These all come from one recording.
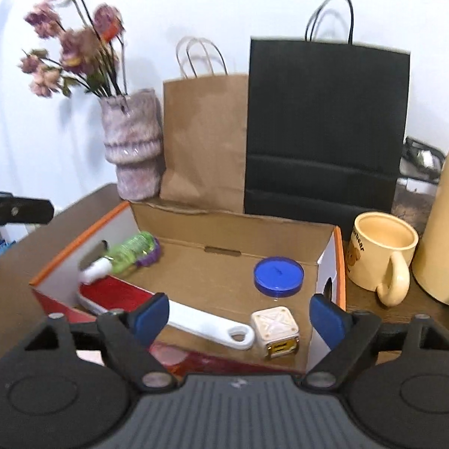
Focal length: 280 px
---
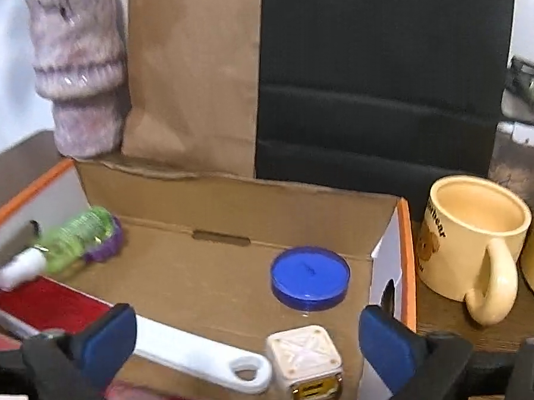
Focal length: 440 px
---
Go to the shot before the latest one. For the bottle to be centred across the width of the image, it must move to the right.
